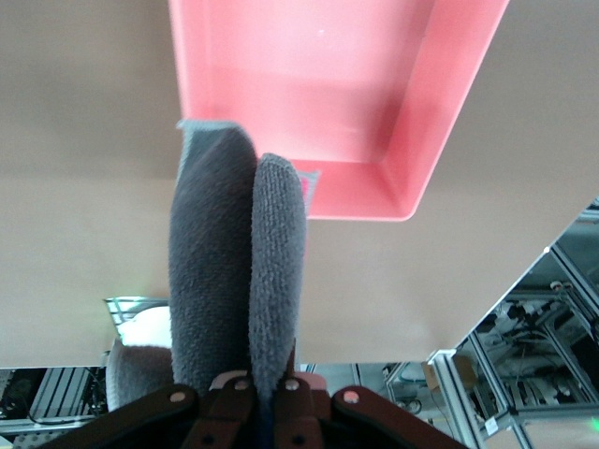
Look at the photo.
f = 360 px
**What's the difference between how far the spot at pixel 418,318 is and how far the spot at pixel 154,276 is from the camera? Tell me briefly.**
I'd say 17.6 centimeters.

**Need depth of the spot at pixel 307,397 from the camera. Tell me briefly.**
11.1 centimeters from the camera.

**Checking: how far is the spot at pixel 252,312 from my camera right now? Tell me briefly.**
It's about 12.8 centimeters away.

